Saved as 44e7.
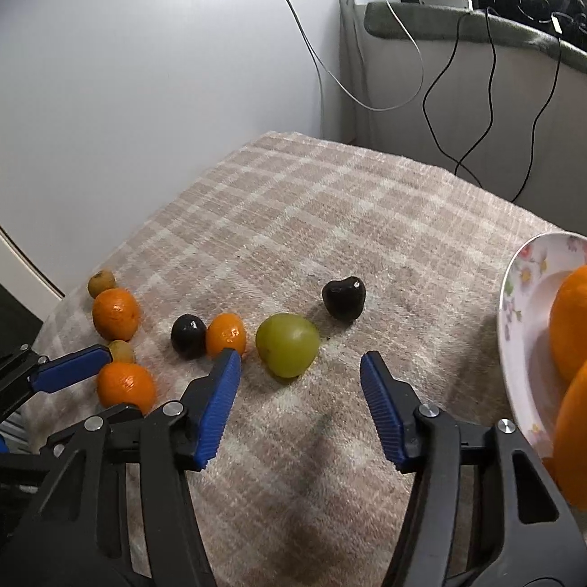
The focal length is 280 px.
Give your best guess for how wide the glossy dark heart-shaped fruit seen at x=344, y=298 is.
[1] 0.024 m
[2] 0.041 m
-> [1] 0.024 m
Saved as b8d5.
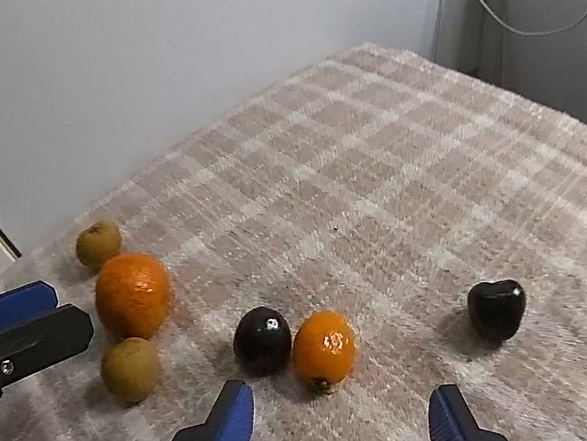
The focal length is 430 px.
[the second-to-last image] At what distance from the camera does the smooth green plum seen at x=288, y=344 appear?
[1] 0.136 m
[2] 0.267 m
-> [1] 0.136 m
